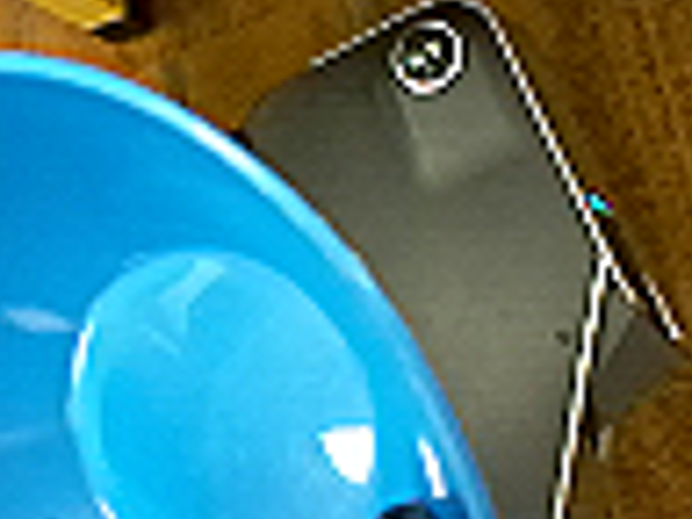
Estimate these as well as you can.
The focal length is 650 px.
* **blue bowl position in the image:** column 54, row 356
* **pixel column 227, row 154 camera depth:** 11.6 cm
